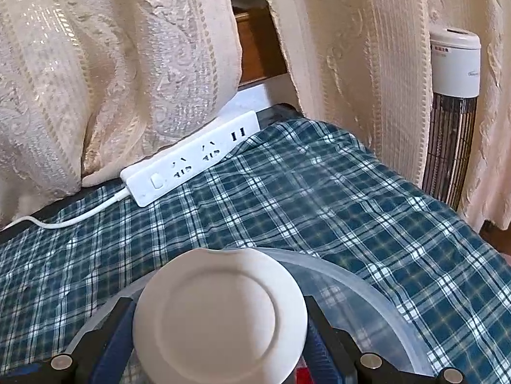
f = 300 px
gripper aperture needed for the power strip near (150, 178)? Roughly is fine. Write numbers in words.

five centimetres

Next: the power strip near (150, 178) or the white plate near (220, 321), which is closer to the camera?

the white plate

